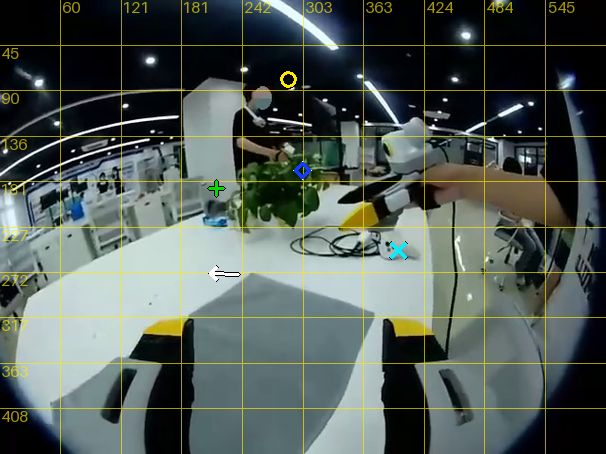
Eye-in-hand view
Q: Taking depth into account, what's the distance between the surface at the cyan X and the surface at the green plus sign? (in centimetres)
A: 310.8
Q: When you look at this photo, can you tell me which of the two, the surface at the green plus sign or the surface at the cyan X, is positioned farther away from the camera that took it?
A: surface at the green plus sign
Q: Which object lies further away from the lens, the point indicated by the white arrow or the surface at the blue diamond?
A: surface at the blue diamond
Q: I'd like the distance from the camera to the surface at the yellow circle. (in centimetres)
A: 338.8
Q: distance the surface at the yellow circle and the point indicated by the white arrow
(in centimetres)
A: 436.8
